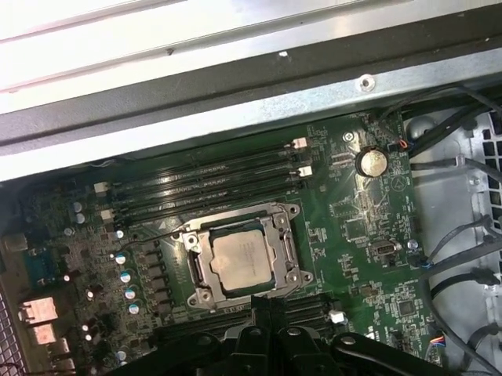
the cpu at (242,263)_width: 4.4cm
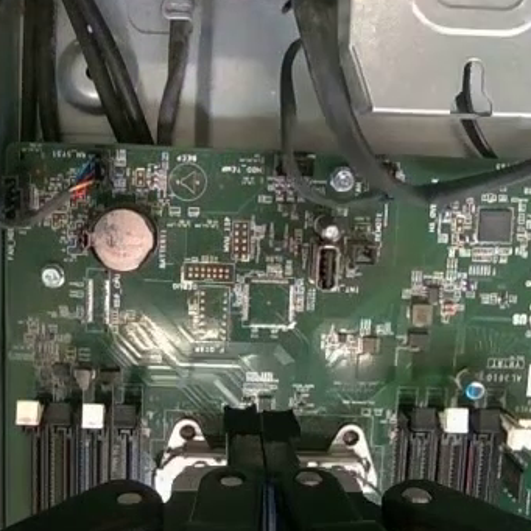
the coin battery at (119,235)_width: 2.0cm
